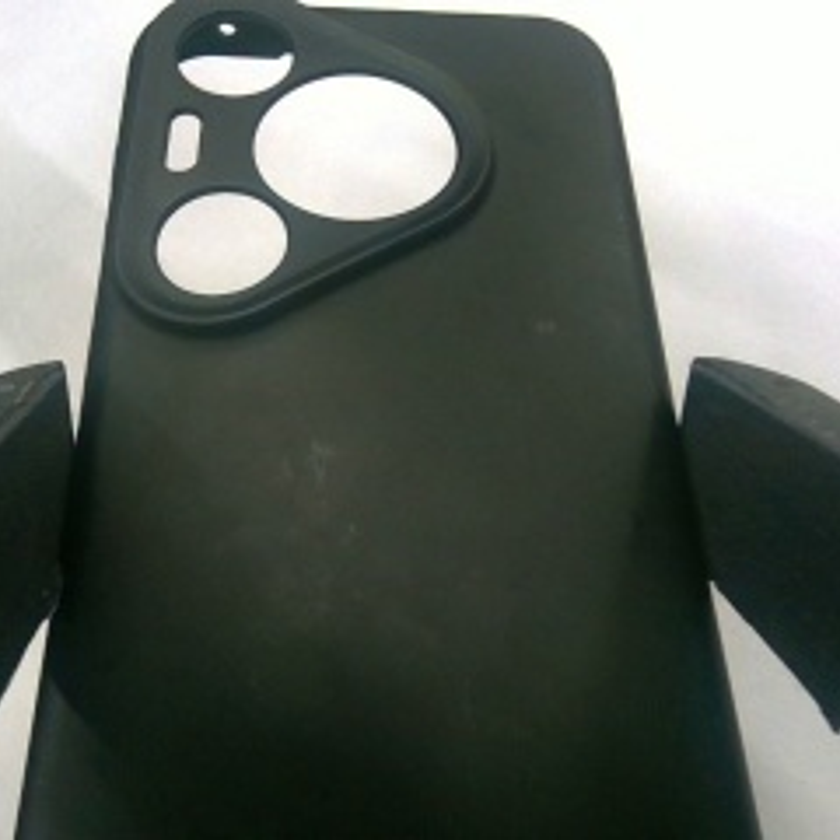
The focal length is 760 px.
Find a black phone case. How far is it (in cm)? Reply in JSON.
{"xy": [386, 638], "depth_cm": 7.7}
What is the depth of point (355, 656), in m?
0.077
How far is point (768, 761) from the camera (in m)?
0.121
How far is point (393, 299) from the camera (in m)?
0.092
